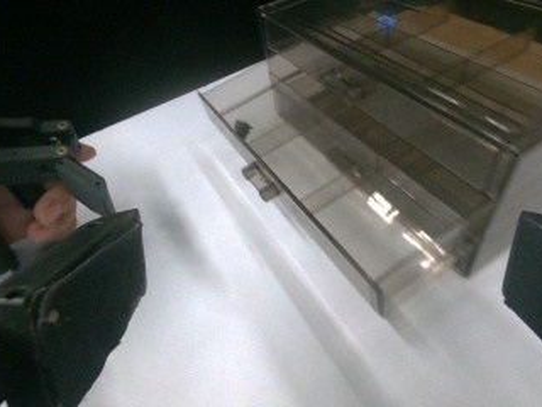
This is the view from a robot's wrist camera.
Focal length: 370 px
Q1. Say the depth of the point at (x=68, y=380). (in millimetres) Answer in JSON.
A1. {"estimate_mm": 62}

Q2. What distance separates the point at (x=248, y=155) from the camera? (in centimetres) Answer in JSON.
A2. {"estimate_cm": 26.4}

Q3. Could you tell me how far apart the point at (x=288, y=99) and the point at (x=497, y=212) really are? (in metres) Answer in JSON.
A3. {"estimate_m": 0.201}

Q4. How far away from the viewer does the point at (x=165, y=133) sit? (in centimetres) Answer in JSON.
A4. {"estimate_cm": 38.8}

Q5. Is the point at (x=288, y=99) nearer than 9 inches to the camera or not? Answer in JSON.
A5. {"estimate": false}

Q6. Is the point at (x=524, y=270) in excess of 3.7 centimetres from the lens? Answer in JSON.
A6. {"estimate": true}

